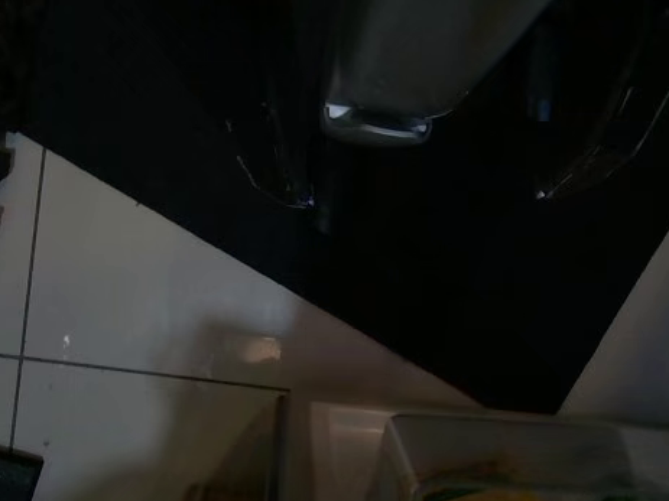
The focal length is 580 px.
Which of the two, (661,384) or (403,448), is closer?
(403,448)

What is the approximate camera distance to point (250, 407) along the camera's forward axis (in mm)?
636

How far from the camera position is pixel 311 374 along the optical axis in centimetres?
64.1

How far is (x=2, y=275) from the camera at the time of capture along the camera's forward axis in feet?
1.98

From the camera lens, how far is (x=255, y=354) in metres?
0.63

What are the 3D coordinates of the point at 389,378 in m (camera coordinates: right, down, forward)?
(0.063, 0.147, 0.650)

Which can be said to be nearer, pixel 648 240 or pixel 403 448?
pixel 403 448

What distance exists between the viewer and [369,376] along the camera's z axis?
2.123 feet

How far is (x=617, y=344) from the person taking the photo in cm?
66.4

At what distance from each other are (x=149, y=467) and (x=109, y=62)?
0.43 meters

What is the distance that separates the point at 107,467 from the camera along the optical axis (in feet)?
2.05

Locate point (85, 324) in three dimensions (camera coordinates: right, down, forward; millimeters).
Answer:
(-259, 78, 615)

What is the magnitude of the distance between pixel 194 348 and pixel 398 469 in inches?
14.68

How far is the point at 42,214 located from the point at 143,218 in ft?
0.32

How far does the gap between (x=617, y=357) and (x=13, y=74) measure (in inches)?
28.31

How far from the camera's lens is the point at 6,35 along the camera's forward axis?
0.56 metres

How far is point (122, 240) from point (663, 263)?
619mm

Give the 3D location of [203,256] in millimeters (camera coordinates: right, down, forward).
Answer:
(-139, 7, 621)

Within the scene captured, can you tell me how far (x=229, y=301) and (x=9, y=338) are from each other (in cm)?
22.5

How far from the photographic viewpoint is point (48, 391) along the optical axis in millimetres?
616
